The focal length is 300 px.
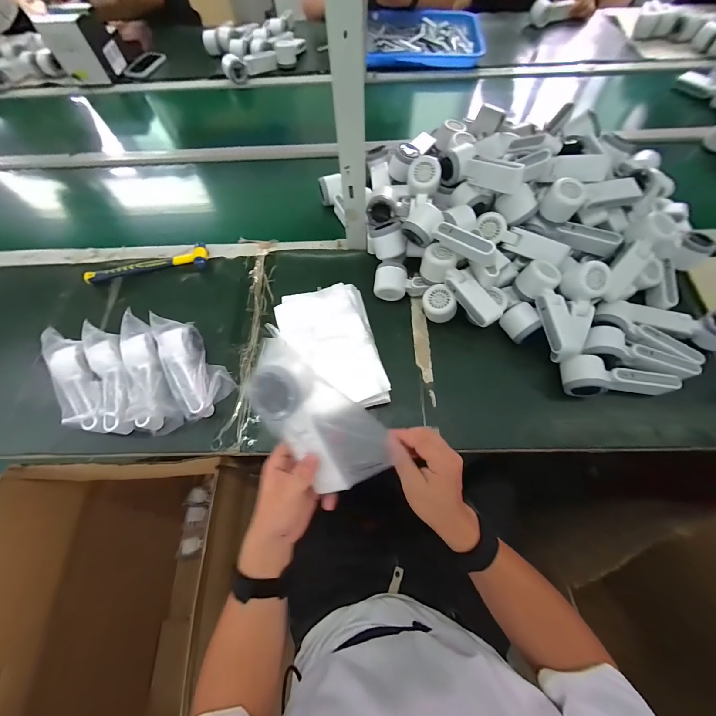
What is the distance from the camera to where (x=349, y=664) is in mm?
361

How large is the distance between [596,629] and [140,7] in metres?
2.395

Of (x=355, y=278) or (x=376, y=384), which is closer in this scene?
(x=376, y=384)

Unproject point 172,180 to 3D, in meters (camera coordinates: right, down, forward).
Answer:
(-0.958, -0.918, 1.559)

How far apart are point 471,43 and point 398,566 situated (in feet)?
4.815

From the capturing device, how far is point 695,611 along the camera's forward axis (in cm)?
63.2

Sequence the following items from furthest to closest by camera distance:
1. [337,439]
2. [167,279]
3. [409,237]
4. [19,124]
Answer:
[19,124] > [167,279] > [409,237] > [337,439]

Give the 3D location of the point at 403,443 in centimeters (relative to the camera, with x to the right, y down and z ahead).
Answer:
(5.3, 9.9, 35.0)

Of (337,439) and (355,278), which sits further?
(355,278)

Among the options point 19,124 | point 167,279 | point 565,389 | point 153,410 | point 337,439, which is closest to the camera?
point 337,439

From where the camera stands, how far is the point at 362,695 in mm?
307

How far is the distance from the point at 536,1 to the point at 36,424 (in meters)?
1.758

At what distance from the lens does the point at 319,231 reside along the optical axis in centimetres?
131.2

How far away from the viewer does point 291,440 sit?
13.03 inches

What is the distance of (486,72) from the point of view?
3.081 ft

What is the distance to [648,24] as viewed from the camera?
0.924 meters

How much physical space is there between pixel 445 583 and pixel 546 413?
1.124 feet

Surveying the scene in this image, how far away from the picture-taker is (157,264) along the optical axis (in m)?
0.630

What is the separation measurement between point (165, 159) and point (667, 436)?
128.7 cm

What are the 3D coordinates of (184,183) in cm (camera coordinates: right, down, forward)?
(-90.5, -91.2, 157.6)

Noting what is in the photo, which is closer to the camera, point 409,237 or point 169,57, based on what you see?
point 409,237

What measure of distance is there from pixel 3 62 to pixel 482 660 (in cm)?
185.9

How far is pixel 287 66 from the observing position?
0.958 metres
